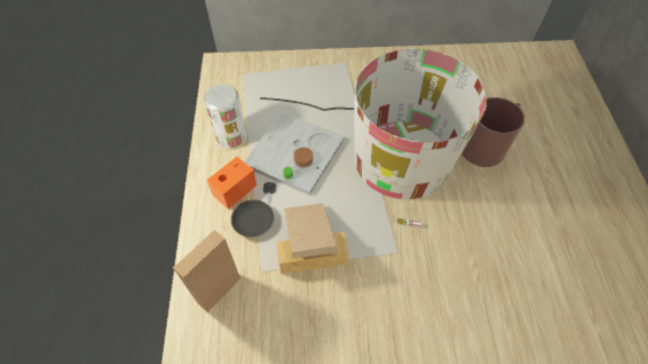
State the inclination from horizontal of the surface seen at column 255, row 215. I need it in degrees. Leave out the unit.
1
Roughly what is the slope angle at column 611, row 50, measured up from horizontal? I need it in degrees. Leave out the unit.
90
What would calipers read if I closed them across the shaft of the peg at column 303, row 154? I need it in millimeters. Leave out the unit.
39
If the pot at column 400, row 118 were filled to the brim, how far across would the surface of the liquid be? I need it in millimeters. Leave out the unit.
214
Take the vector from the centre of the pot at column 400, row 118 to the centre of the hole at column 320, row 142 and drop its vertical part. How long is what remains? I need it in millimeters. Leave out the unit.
168
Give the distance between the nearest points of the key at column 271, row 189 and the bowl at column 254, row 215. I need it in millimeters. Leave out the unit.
13
